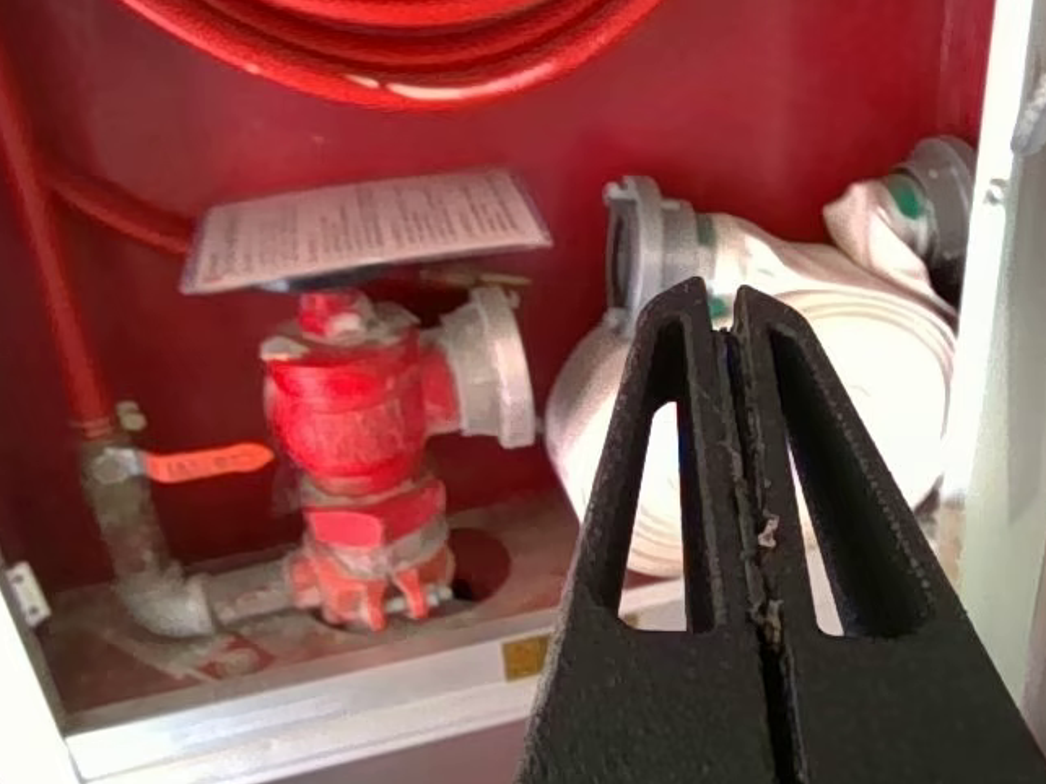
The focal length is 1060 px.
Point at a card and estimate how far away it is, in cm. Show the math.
Pixel: (365, 226)
Opposite edges: (190, 251), (532, 203)
Span in pixels = √((532 - 190)² + (251 - 203)²) = 345 px
Actual span ≈ 20.0 cm
Depth = focal length × actual span / span in pixels = 1060 × 20.0 / 345 = 61.4 cm
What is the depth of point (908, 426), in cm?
75.5
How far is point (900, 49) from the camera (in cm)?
77.3
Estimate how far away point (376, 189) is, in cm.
68.1
